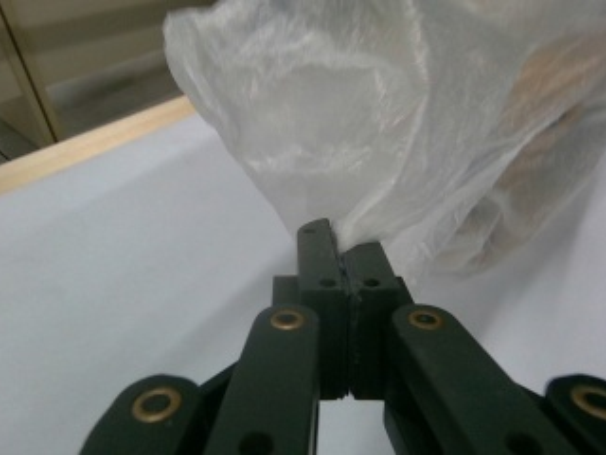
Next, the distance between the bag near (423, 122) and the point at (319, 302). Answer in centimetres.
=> That's roughly 6.9 centimetres.
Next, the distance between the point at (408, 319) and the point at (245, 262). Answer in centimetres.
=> That's roughly 21.1 centimetres.
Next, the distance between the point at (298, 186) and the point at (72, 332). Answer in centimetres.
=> That's roughly 17.0 centimetres.
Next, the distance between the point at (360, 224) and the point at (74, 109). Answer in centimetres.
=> That's roughly 186.0 centimetres.
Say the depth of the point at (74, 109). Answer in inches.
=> Maybe 64.8 inches.
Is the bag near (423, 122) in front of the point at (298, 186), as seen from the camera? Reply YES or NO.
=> YES
